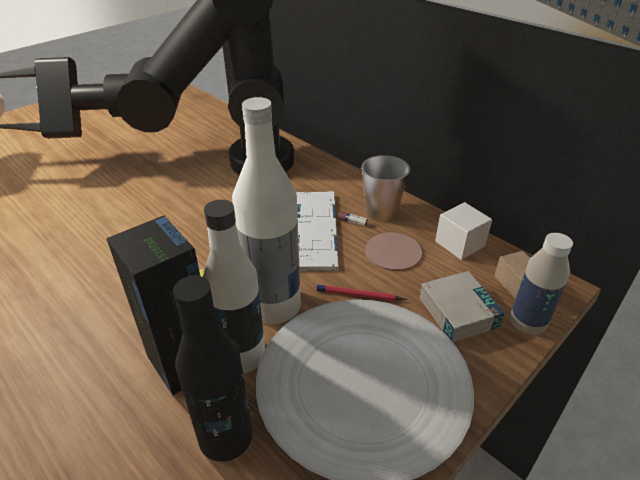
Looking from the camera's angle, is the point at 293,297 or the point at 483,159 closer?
the point at 293,297

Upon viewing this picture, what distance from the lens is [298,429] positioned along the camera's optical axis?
56.2 centimetres

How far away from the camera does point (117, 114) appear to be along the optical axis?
895 mm

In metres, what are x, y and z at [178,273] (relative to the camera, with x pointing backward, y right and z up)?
(-0.515, -0.143, -0.034)

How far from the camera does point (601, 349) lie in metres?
1.829

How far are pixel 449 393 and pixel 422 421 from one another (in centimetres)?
4.9

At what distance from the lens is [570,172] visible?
3.107ft

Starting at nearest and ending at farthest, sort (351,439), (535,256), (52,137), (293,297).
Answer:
1. (351,439)
2. (535,256)
3. (293,297)
4. (52,137)

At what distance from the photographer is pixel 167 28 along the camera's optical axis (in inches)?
182.64

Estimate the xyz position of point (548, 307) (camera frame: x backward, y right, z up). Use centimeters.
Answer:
(-64.5, 28.9, -8.5)

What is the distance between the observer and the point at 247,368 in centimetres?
62.8

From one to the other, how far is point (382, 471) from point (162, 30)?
482.6 cm

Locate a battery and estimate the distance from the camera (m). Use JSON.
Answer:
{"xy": [352, 218], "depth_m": 0.856}

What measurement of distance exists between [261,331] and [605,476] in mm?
1369

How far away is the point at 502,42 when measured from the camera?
926 millimetres

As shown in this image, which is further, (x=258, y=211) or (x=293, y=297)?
(x=293, y=297)

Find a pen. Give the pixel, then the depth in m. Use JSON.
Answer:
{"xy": [359, 293], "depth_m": 0.726}

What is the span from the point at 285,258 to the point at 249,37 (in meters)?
0.408

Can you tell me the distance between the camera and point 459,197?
45.74 inches
